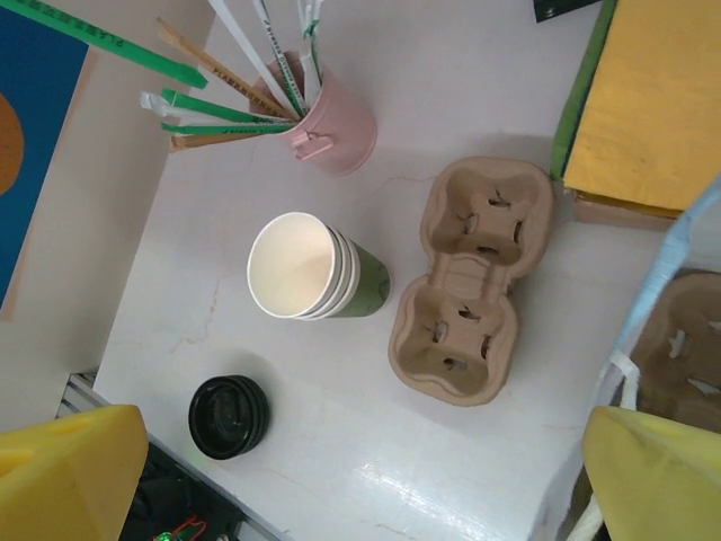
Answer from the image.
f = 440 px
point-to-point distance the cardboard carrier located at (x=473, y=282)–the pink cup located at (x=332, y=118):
21 cm
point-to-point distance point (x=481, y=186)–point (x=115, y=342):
59 cm
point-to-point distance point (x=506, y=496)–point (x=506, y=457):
3 cm
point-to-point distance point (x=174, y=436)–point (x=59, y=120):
47 cm
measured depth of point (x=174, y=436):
59 cm
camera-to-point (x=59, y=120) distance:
62 cm
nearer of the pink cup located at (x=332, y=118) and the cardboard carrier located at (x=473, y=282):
the cardboard carrier
